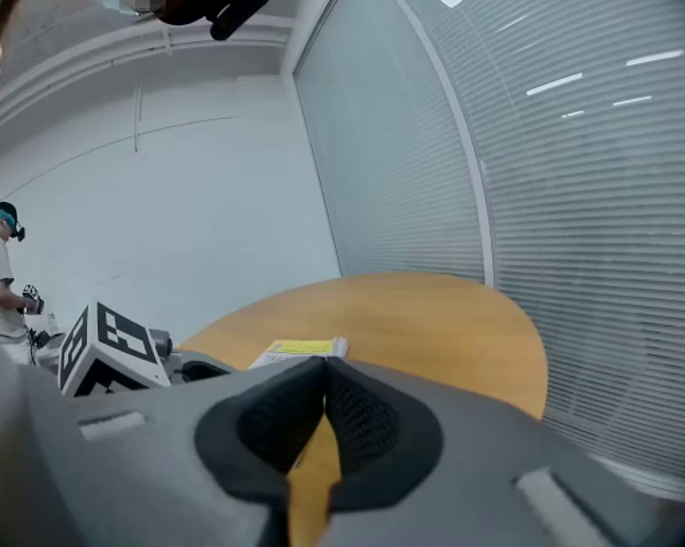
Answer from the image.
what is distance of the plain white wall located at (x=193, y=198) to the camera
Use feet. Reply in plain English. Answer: Close to 4.1 ft.
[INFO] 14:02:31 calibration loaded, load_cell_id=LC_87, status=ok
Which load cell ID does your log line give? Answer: LC_87
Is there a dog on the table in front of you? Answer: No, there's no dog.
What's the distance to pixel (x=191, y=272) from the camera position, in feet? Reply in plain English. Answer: Looks like 4.3 ft.
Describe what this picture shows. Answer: A gripper points towards a rounded wooden table holding a white and yellow item, in a room with a white wall and blinds behind glass, while a person stands off to the left.
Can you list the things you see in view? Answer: I see a wooden table with a white and yellow item on it, a cube with black and white markers, a person, a white wall, window blinds and gripper fingers.
